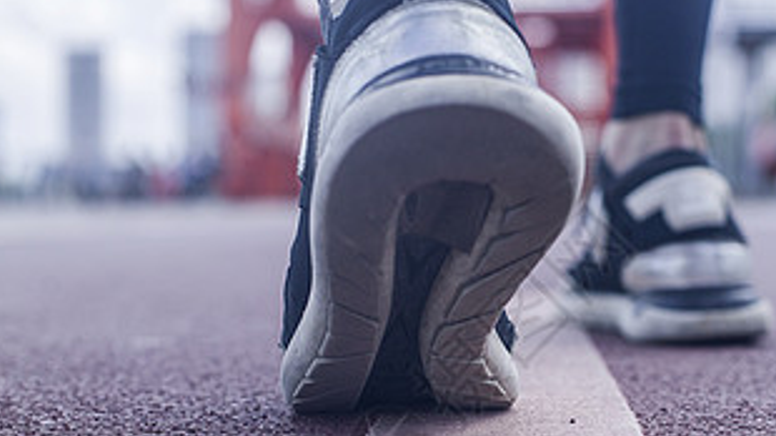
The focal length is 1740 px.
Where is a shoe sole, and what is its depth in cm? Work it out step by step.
Location: (439, 196)
Edges: (336, 409), (509, 81)
Size in the image = √((509 - 336)² + (409 - 81)²) = 371 px
Real size ≈ 14.0 cm
Distance from the camera = focal length × real size / size in the image = 1740 × 14.0 / 371 = 65.7 cm
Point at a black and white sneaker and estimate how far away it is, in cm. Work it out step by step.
Location: (667, 256)
Edges: (604, 164), (719, 339)
Size in the image = √((719 - 604)² + (339 - 164)²) = 209 px
Real size ≈ 11.5 cm
Distance from the camera = focal length × real size / size in the image = 1740 × 11.5 / 209 = 95.7 cm
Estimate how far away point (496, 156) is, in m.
0.639
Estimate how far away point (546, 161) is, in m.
0.643
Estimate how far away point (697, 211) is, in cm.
94.8
